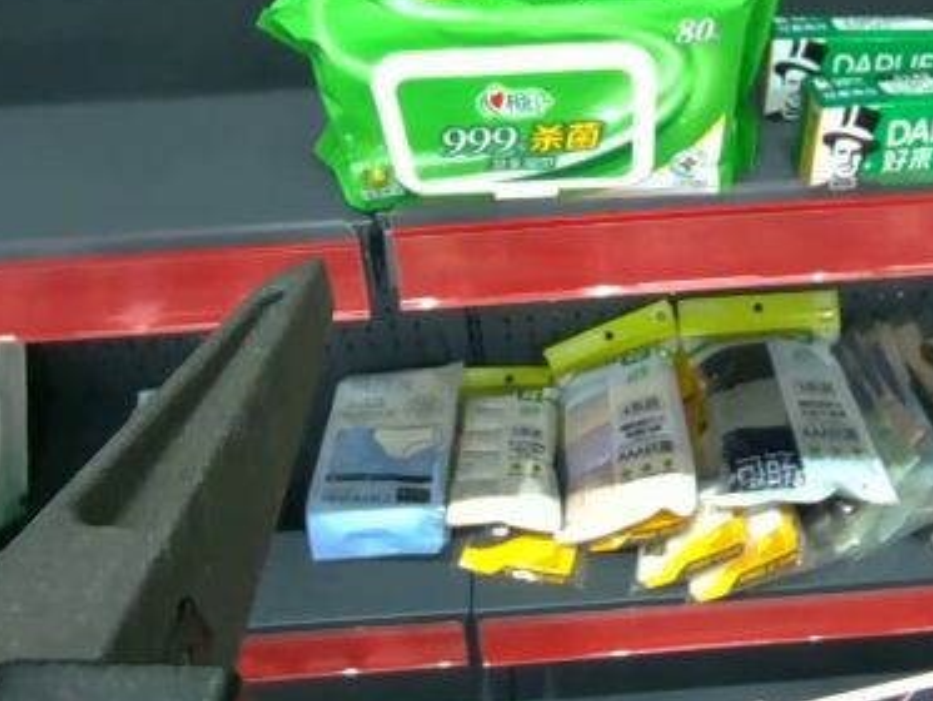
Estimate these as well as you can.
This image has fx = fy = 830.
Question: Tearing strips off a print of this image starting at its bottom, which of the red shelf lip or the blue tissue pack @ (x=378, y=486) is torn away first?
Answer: The blue tissue pack.

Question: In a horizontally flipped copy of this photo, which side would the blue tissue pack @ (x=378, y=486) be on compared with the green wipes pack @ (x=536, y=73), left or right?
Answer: Right.

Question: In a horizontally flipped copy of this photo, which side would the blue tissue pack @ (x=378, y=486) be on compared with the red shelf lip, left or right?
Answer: Right.

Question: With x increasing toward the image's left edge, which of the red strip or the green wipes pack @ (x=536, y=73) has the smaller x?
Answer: The green wipes pack.

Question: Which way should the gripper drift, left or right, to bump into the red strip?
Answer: Left.

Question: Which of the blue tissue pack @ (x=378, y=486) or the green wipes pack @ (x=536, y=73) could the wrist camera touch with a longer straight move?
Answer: The blue tissue pack.

